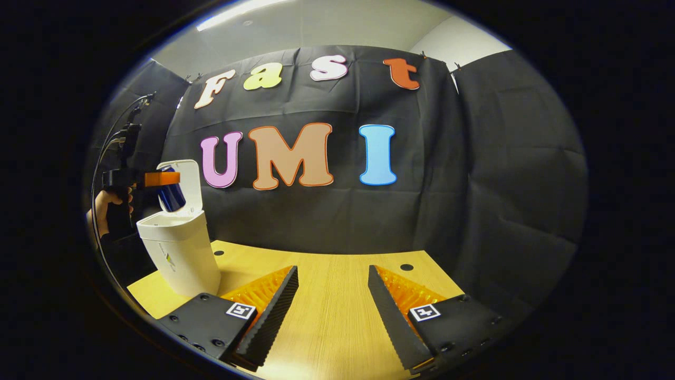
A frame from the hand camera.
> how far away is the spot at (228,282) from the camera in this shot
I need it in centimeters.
Close to 42.9 cm.
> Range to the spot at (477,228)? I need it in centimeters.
Around 60.5 cm.
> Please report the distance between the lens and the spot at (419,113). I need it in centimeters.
60.2 cm or so.
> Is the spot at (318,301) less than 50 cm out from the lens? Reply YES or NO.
YES.
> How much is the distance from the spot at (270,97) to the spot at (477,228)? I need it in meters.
Best guess: 1.204 m.
